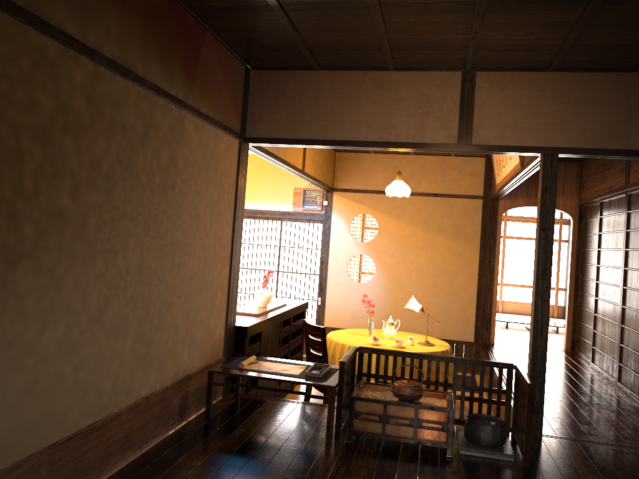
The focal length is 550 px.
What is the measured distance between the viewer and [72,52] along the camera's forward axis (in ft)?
7.70

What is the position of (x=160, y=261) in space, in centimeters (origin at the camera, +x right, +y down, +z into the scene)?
(-93, 22, 321)

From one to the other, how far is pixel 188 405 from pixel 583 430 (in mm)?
2883

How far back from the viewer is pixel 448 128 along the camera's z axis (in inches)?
161

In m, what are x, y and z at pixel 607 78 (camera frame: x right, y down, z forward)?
(2.03, -1.02, 3.89)

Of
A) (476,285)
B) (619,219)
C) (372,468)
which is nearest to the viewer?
(372,468)

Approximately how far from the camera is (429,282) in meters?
7.88

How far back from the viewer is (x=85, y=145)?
2.48 metres

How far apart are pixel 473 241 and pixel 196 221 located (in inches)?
200

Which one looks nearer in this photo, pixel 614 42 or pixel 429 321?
pixel 614 42

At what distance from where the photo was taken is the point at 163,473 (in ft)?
9.47

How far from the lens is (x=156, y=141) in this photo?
10.1 feet

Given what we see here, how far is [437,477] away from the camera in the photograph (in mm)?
3078

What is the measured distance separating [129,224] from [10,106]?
95 centimetres

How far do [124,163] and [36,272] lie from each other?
30.4 inches

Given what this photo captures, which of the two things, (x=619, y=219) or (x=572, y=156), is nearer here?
(x=572, y=156)

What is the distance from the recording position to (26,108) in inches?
83.1

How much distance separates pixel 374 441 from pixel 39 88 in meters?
2.79

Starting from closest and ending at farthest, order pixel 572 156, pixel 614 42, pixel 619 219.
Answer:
pixel 614 42 → pixel 572 156 → pixel 619 219

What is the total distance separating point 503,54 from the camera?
3.73m

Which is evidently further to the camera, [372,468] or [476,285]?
[476,285]

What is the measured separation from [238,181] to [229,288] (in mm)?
837

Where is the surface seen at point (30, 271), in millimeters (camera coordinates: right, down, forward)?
(-1142, 191, 2190)
